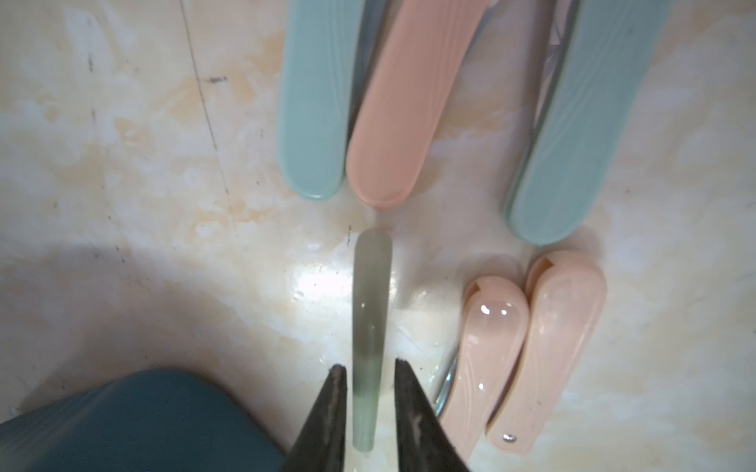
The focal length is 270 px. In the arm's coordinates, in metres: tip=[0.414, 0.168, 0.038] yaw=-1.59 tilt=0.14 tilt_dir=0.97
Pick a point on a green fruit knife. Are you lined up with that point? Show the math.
Green fruit knife: pixel (371, 305)
Where the gripper would land: (377, 352)
Offset right in the picture ≈ -0.002 m
Offset up in the picture ≈ 0.019 m
Picture right, in the arm's axes = (cos(yaw), sin(yaw)) = (cos(-1.59), sin(-1.59)) = (-0.019, -1.000)
Picture up, in the arm's axes = (-sin(yaw), cos(yaw)) = (1.000, -0.019)
Move = offset right × picture right + offset up × picture up = -0.002 × (-0.019, -1.000) + 0.019 × (1.000, -0.019) = (0.019, 0.002) m
Goal = tip + move = (0.414, 0.168) + (0.019, 0.002) = (0.433, 0.170) m
Distance to move = √(0.019² + 0.002²) = 0.019 m
Lined up (within 0.02 m)? 0.019 < 0.02, so yes
